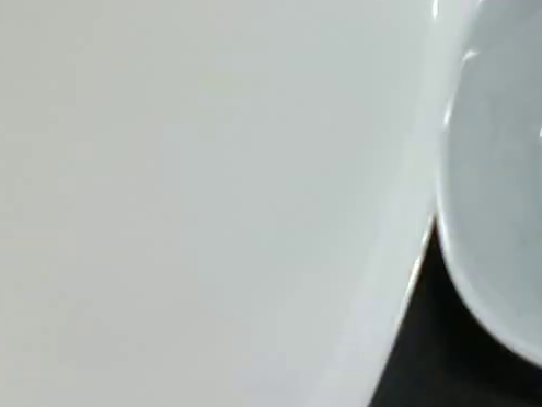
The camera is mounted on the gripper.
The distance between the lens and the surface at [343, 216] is 28.7 cm.
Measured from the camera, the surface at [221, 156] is 29.9 cm away.
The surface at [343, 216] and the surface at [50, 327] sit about 9.1 cm from each other.
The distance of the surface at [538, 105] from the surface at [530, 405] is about 8.6 cm.
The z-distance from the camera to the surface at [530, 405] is 27.3 cm.
